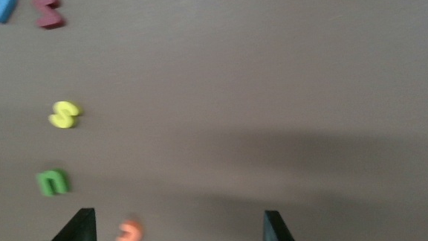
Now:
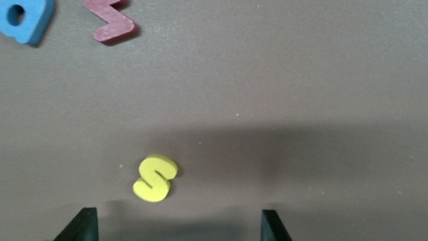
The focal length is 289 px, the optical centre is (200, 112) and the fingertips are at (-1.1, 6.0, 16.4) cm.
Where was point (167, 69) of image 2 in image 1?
[81, 49]
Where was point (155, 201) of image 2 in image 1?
[63, 127]
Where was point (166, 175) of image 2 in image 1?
[72, 112]
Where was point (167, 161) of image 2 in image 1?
[74, 104]
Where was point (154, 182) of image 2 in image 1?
[64, 116]
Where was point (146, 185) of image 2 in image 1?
[57, 117]
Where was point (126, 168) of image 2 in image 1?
[46, 105]
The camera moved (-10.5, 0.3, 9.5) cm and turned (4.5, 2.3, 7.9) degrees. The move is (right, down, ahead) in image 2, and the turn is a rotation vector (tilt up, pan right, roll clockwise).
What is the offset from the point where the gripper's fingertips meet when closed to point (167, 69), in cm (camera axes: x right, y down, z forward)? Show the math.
In image 1: (81, 49)
Lens distortion: small
With the camera's turn undone = (81, 49) rotated by (-4.5, -2.3, -7.9) degrees = (63, 89)
Disparity in x = 63 - 167 = -104 px
Pixels from centre = 63 - 200 = -137 px
Depth = (focal length * move right - pixels from centre * move ahead) / disparity = (289 * (-10.5) - (-137) * 9.5) / (-104) = (-3034.5 - (-1301.5)) / (-104) = -1733 / (-104) = 16.7 cm
Right of the camera = (x - centre x) * depth / focal length = (167 - 200) * 16.7 / 289 = -1.9 cm
Down from the camera = (y - centre y) * depth / focal length = (69 - 112) * 16.7 / 289 = -2.5 cm
Offset = (right, down, depth) - fingertips = (-1.9, -2.5, 16.7) - (-1.1, 6.0, 16.4) = (-0.8, -8.5, 0.3) cm
Between the fingers? no
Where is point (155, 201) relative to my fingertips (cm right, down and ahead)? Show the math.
In image 1: (63, 127)
Lens distortion: small
With the camera's turn undone = (63, 127) rotated by (-4.5, -2.3, -7.9) degrees = (52, 171)
Disparity in x = 52 - 155 = -103 px
Pixels from centre = 52 - 200 = -148 px
Depth = (focal length * move right - pixels from centre * move ahead) / disparity = (289 * (-10.5) - (-148) * 9.5) / (-103) = (-3034.5 - (-1406)) / (-103) = -1628.5 / (-103) = 15.8 cm
Right of the camera = (x - centre x) * depth / focal length = (155 - 200) * 15.8 / 289 = -2.5 cm
Down from the camera = (y - centre y) * depth / focal length = (201 - 112) * 15.8 / 289 = 4.9 cm
Offset = (right, down, depth) - fingertips = (-2.5, 4.9, 15.8) - (-1.1, 6.0, 16.4) = (-1.4, -1.1, -0.6) cm
Between the fingers? maybe
